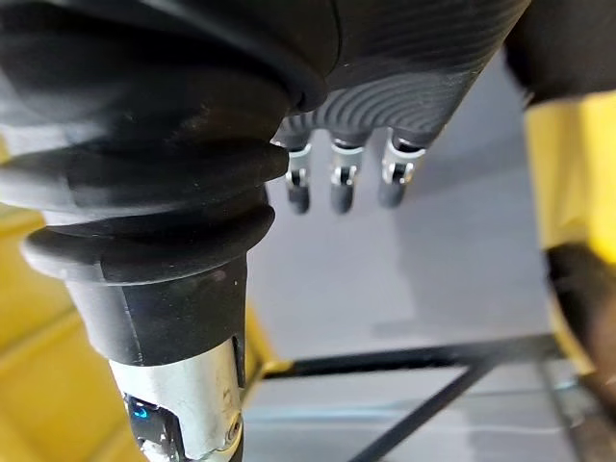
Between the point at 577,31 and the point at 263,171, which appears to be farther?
the point at 577,31

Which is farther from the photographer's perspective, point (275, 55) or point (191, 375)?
point (191, 375)

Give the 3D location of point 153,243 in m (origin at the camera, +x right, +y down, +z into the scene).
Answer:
(-0.031, 0.000, 0.062)

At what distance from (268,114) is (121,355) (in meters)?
0.077

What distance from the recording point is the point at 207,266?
6.7cm

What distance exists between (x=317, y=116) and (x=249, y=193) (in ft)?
0.163

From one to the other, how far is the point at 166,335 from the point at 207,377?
0.022m

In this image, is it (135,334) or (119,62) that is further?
(135,334)

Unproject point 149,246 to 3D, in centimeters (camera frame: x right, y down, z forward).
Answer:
(-3.2, 0.1, 6.1)

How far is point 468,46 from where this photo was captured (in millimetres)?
76

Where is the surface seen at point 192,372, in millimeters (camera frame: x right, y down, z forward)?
(-34, 40, 90)

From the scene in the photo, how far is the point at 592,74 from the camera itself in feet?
0.555

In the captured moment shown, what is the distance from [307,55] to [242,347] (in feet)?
0.285

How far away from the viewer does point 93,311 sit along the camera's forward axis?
0.073m

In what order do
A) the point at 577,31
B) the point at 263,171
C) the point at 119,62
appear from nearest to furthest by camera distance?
the point at 119,62
the point at 263,171
the point at 577,31

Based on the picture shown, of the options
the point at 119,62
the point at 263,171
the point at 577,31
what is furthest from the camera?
the point at 577,31

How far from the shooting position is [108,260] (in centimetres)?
5.8

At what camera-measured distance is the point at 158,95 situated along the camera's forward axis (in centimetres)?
4.6

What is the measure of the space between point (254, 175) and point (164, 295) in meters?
0.038

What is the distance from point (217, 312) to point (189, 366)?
2.1cm

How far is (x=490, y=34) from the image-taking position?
0.073 m

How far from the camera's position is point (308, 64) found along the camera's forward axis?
2.46 inches

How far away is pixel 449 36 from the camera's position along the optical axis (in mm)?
72
